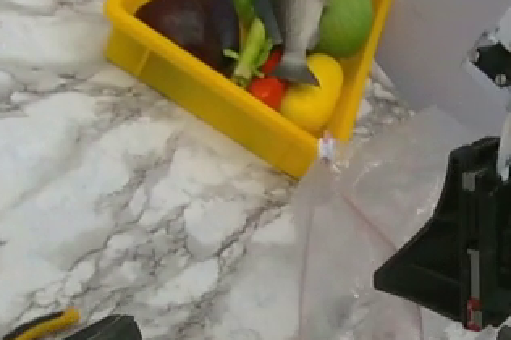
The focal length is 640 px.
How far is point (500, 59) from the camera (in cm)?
31.3
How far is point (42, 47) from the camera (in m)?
0.548
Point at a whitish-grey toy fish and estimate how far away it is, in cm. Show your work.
Pixel: (291, 4)
Edges: (255, 6), (320, 12)
Span in pixels = √((320 - 255)² + (12 - 6)²) = 65 px
Real span ≈ 6.8 cm
Depth = focal length × real span / span in pixels = 640 × 6.8 / 65 = 67.0 cm
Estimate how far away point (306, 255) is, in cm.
58.4
